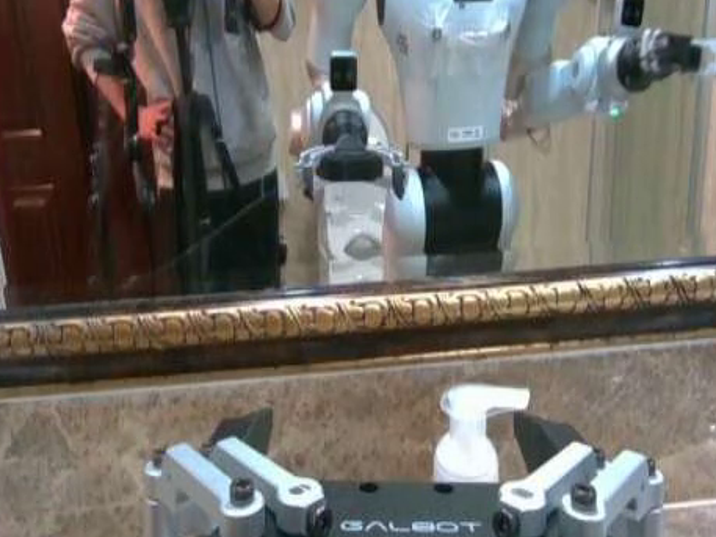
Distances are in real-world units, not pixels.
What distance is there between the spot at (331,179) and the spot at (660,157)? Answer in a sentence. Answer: The segment joining the spot at (331,179) and the spot at (660,157) has a length of 199.6 cm.
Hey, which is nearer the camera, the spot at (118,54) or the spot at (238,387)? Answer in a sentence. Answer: In the depth comparison of the spot at (118,54) and the spot at (238,387), the closer one is the spot at (238,387).
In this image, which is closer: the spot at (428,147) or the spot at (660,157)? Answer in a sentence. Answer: Checking the spot at (428,147) against the spot at (660,157), the one with less depth is the spot at (428,147).
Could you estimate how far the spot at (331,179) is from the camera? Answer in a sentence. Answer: Along the camera's viewing axis, the spot at (331,179) is 44.3 cm out.
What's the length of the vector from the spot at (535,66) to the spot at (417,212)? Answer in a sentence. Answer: The actual distance between the spot at (535,66) and the spot at (417,212) is close to 25.3 cm.
